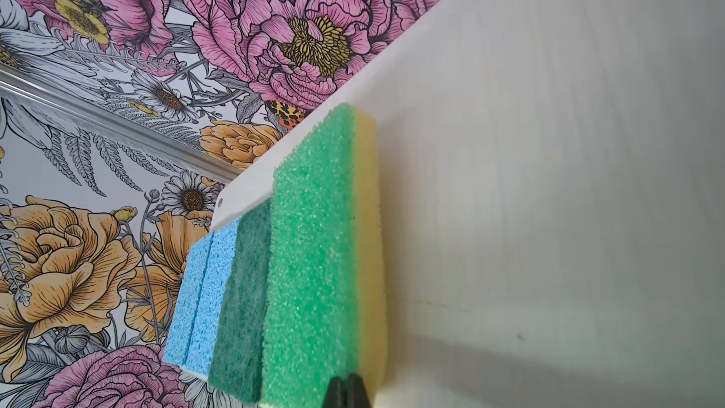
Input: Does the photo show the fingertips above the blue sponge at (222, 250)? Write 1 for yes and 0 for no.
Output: 0
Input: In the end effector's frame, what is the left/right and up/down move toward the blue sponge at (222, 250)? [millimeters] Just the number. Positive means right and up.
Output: -114, -46
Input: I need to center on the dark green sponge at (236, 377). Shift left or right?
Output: left
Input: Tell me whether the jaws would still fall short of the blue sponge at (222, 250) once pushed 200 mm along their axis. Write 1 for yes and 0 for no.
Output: 0
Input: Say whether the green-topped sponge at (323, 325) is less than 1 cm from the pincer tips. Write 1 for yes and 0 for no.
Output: 0
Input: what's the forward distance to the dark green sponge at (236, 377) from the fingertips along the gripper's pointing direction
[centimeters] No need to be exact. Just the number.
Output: 5
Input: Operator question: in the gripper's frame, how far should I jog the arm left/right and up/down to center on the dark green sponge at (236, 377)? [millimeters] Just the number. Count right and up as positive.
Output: -65, -60
